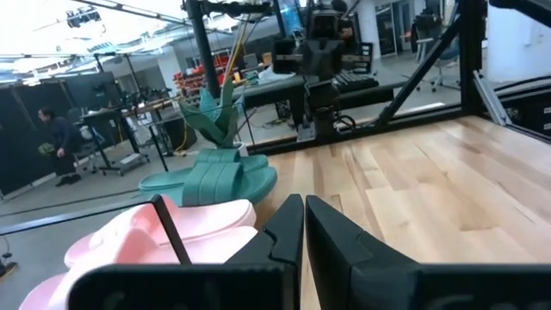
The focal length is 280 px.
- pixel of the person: column 59, row 142
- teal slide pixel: column 211, row 176
